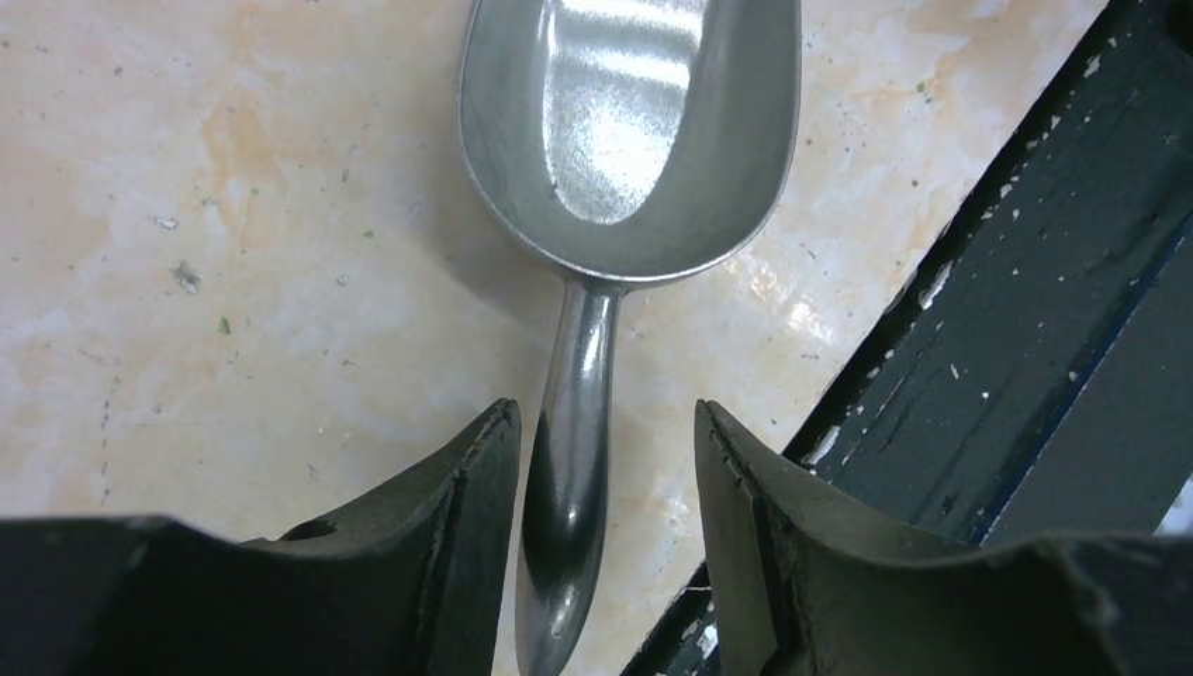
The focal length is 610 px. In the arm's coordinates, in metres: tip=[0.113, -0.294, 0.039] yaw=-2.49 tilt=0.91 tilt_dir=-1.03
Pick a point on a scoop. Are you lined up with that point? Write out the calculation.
Scoop: at (619, 155)
Spot straight below the gripper: (606, 417)
Gap right in the image ≈ 0.007 m
Gap up in the image ≈ 0.072 m
Image right, in the arm's axes = (cos(yaw), sin(yaw)) = (cos(-2.49), sin(-2.49)) = (-0.795, -0.606)
Image up, in the arm's axes = (-sin(yaw), cos(yaw)) = (0.606, -0.795)
Move = gap right × image right + gap up × image up = 0.007 × (-0.795, -0.606) + 0.072 × (0.606, -0.795) = (0.038, -0.061) m
Target = tip + move = (0.113, -0.294) + (0.038, -0.061) = (0.151, -0.355) m
Distance to move = √(0.038² + (-0.061)²) = 0.072 m
Lined up (within 0.02 m)? 0.072 ≥ 0.02, so no
